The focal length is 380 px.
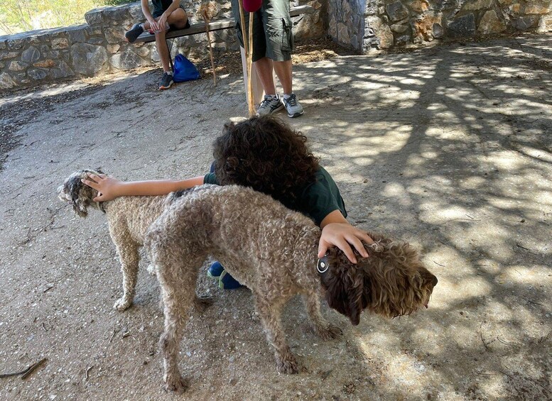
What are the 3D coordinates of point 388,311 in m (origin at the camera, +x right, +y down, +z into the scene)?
(0.41, 0.41, 1.40)

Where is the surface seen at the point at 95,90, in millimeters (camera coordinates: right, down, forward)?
(-3316, -2023, 7027)

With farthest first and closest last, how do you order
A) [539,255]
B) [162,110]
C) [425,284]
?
[162,110] > [539,255] > [425,284]

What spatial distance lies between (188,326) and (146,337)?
25cm

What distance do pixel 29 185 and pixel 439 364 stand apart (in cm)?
436

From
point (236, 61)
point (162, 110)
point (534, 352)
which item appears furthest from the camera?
point (236, 61)

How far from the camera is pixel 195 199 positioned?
186 cm

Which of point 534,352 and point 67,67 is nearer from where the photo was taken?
point 534,352

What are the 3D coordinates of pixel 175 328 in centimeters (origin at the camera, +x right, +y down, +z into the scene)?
(-51, 65, 194)

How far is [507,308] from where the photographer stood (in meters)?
2.03

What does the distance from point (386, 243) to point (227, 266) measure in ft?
2.80

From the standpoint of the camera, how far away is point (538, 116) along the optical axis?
12.1ft

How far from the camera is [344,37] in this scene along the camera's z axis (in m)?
6.82

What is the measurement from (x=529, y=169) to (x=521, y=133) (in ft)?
2.13

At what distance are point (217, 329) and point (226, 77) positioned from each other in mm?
5126

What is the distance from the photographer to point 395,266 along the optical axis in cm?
136

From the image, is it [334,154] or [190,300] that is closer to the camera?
[190,300]

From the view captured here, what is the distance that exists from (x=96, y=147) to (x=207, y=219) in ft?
12.2

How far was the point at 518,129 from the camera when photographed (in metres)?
3.56

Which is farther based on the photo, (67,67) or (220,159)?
(67,67)

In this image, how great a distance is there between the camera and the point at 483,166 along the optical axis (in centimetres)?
317

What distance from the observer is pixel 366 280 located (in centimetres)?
136

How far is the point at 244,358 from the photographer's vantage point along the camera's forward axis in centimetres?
206
